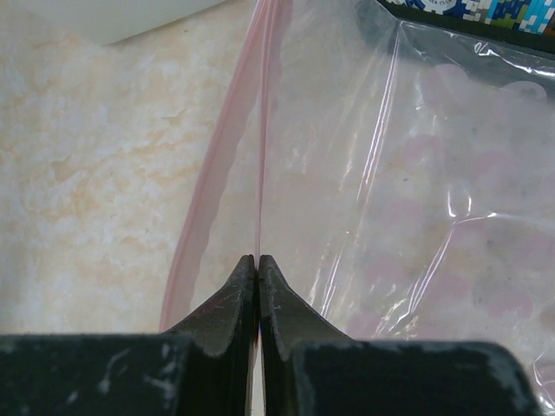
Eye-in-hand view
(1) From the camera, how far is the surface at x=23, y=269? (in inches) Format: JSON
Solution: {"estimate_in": 16.0}
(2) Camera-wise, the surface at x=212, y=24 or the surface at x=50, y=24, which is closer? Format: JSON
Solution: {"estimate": "surface at x=212, y=24"}
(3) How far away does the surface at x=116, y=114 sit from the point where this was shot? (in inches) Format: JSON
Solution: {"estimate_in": 15.5}
